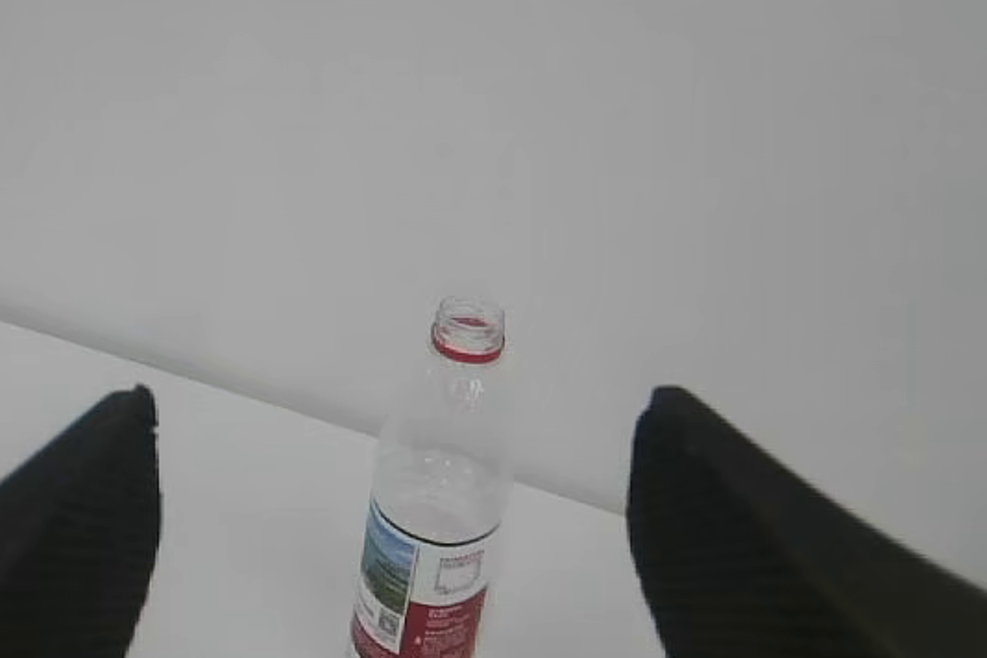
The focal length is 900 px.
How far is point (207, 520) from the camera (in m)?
0.548
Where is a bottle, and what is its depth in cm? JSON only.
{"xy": [433, 546], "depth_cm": 39.1}
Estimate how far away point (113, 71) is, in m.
0.612
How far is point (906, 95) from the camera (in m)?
0.469
